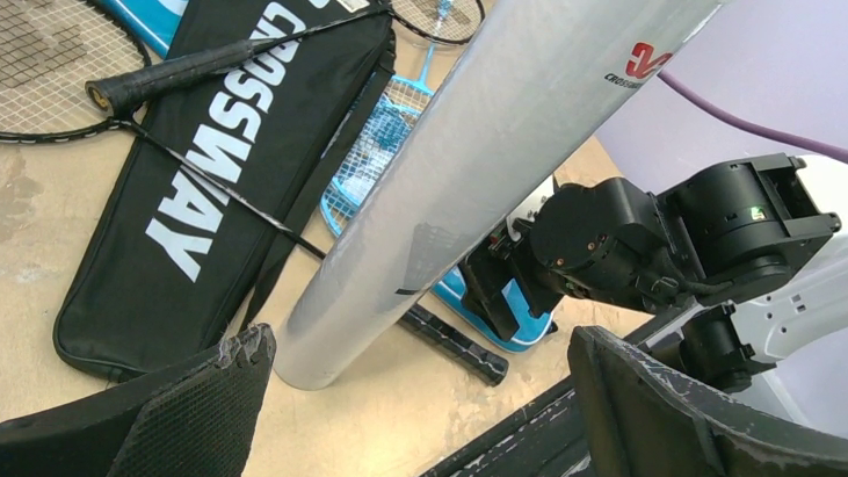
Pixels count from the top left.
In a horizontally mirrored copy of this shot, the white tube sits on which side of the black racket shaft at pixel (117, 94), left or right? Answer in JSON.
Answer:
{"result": "left"}
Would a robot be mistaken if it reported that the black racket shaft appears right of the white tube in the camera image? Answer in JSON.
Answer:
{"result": "yes"}
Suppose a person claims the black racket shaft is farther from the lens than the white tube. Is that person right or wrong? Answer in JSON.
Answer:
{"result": "right"}
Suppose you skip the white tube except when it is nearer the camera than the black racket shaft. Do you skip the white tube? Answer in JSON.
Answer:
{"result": "no"}
